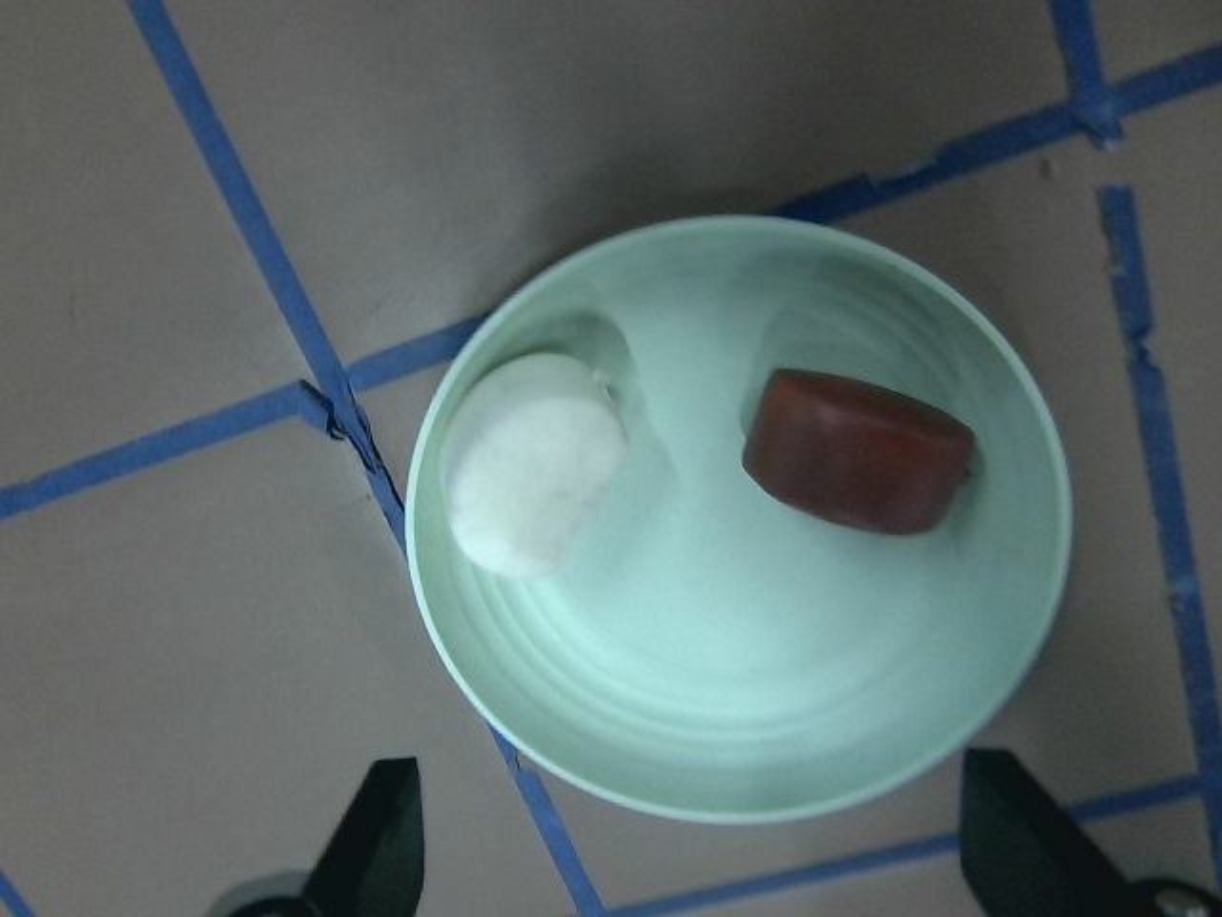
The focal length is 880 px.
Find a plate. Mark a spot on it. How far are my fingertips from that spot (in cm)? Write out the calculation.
Where the fingertips would meet: at (684, 778), depth ≈ 16.0 cm
Plate: at (732, 658), depth ≈ 28.5 cm
Ahead = object depth - fingertip depth = 28.5 - 16.0 = 12.5 cm
Right of the fingertips ≈ 2.4 cm
Down from the fingertips ≈ 0.6 cm
Distance = √(ahead² + right² + down²) = √(12.5² + 2.4² + 0.6²) = 12.7 cm
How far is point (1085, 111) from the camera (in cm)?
22.2
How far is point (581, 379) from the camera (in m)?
0.247
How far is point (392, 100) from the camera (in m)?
0.233
